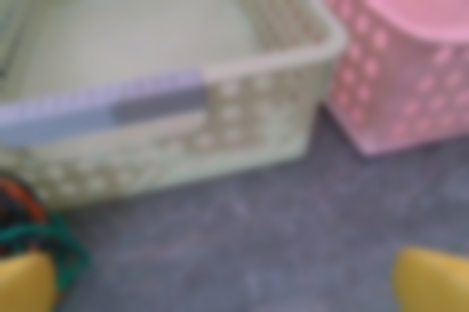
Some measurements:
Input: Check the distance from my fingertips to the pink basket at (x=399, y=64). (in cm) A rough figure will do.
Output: From the fingertips, the distance to the pink basket at (x=399, y=64) comes to 11 centimetres.
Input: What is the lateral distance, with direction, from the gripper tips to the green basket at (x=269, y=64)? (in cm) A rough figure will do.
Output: With respect to the gripper tips, the lateral displacement of the green basket at (x=269, y=64) is 2 centimetres to the right.
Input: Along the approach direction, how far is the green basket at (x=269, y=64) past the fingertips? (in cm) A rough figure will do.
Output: The forward distance from the fingertips along the approach axis to the green basket at (x=269, y=64) is 6 centimetres.
